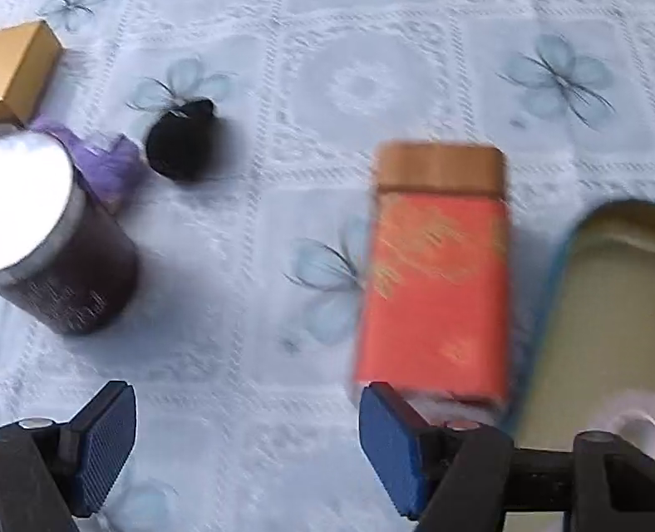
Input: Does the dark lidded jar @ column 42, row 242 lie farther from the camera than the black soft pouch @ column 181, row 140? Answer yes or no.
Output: no
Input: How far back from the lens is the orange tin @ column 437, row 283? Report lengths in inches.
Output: 9.6 inches
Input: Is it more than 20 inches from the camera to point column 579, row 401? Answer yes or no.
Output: no
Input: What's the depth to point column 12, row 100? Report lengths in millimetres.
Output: 387 millimetres
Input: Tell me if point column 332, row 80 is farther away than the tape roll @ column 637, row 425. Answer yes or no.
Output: yes
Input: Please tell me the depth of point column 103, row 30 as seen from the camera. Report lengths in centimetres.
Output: 44.6 centimetres
